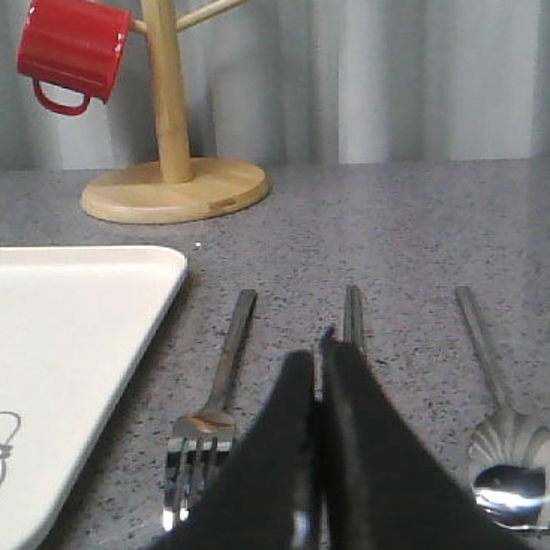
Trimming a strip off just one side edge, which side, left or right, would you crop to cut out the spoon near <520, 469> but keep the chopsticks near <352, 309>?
right

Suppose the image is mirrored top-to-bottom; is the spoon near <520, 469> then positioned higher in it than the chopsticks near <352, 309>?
yes

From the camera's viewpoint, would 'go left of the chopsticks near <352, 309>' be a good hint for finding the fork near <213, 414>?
yes

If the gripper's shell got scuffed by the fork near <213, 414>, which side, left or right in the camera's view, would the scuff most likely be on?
left

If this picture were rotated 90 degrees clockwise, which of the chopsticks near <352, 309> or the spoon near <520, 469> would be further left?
the spoon

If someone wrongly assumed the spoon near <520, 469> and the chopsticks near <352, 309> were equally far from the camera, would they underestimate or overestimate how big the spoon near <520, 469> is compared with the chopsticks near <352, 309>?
overestimate

